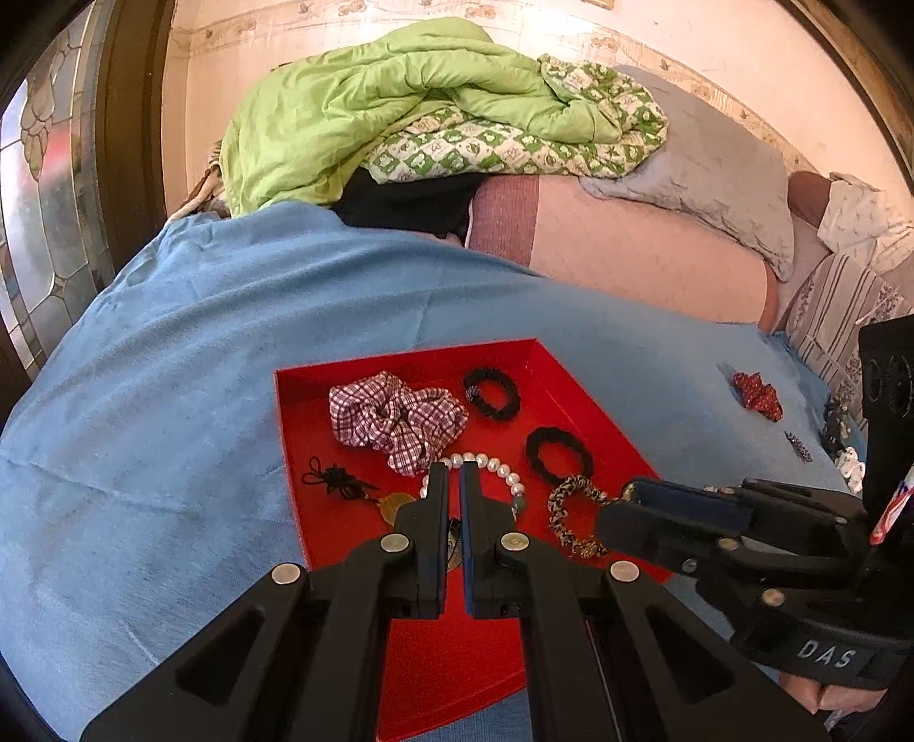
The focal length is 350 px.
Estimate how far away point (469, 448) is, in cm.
25.3
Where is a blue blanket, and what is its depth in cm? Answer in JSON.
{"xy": [172, 371], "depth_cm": 23.0}
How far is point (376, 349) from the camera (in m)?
0.33
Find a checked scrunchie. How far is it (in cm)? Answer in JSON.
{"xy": [395, 420], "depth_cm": 21.7}
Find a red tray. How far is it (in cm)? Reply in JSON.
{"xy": [400, 357], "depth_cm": 27.0}
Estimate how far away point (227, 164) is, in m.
0.43
